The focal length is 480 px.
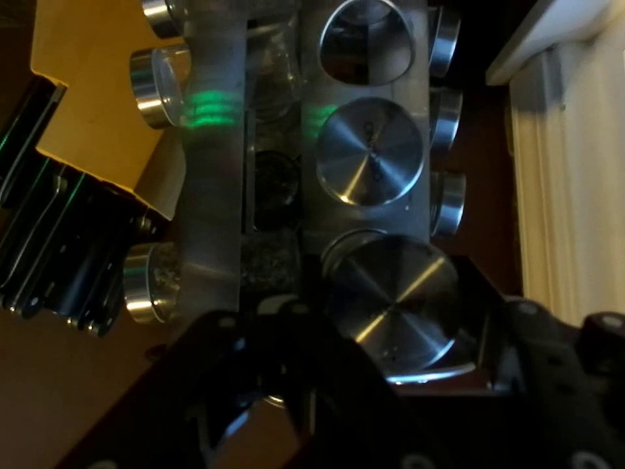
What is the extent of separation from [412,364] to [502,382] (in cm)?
3.2

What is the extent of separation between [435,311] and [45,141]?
0.356 metres

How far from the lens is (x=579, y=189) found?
376mm

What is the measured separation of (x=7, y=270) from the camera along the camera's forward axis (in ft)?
1.192

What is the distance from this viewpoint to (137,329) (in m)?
0.462

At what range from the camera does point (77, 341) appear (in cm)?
46.0

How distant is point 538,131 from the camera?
0.432 meters

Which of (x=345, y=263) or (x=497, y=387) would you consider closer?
(x=497, y=387)

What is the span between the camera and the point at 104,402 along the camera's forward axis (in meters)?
0.451

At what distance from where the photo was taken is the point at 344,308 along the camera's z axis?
14.1cm

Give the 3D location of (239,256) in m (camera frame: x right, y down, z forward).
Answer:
(-0.026, 0.008, 0.167)

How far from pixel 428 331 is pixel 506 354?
30 mm

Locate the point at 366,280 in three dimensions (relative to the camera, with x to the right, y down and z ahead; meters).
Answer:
(0.016, 0.013, 0.141)

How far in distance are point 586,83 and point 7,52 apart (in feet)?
1.878

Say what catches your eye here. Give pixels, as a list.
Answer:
- glass jar (392, 303)

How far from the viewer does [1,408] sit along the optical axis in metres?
0.451

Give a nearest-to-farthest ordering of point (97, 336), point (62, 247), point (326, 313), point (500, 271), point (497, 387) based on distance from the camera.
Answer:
point (497, 387) < point (326, 313) < point (62, 247) < point (97, 336) < point (500, 271)

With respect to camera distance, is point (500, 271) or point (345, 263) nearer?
point (345, 263)
